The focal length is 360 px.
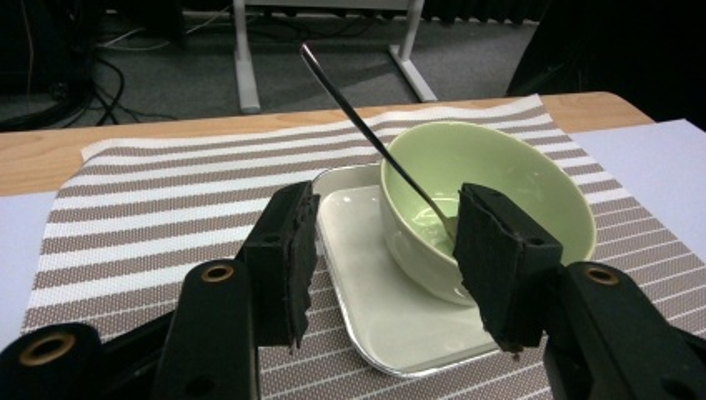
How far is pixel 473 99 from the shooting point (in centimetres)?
156.3

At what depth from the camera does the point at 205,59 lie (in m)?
1.516

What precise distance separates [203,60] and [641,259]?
162.2 cm

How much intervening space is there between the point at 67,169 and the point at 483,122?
0.376 m

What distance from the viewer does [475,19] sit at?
85.42 inches

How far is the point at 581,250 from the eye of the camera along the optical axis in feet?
0.606

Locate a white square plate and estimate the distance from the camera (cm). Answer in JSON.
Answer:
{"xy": [367, 300], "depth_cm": 21.8}

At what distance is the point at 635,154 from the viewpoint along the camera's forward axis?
14.65 inches

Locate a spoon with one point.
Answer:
(367, 129)

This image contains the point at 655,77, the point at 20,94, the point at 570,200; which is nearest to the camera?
the point at 570,200

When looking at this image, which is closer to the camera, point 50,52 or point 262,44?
point 50,52

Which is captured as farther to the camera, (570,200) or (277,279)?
(570,200)

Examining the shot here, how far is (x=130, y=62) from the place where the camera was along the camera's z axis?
1.425 metres

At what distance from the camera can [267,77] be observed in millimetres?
1473

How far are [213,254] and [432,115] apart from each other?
0.250 meters

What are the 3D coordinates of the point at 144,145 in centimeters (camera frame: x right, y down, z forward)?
(-16.9, -4.4, 29.1)

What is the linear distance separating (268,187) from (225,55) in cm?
150.7

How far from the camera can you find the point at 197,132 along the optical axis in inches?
12.84

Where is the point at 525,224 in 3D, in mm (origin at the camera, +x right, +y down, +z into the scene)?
(39, 6, 81)
